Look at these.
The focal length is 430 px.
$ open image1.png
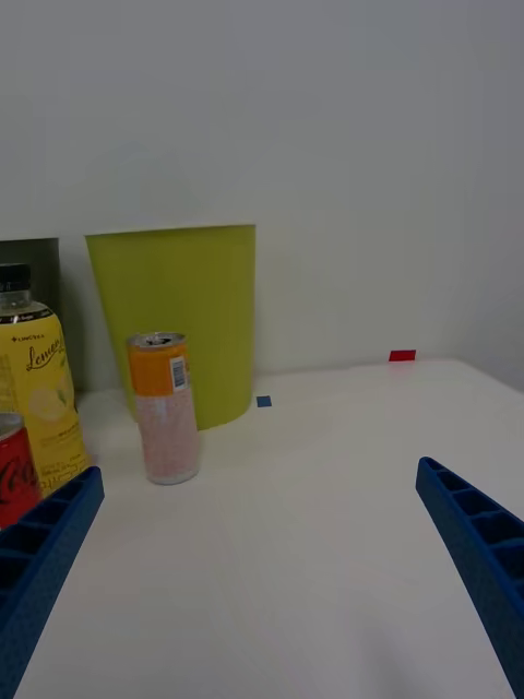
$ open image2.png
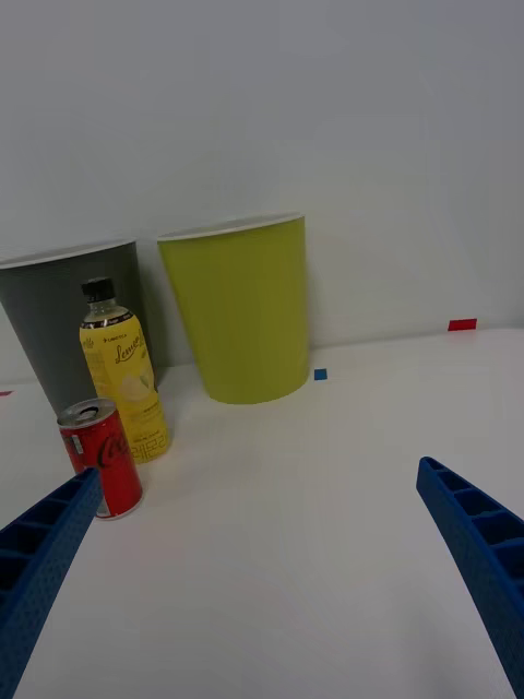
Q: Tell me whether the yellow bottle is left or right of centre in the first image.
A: left
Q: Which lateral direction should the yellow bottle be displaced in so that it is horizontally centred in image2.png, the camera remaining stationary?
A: right
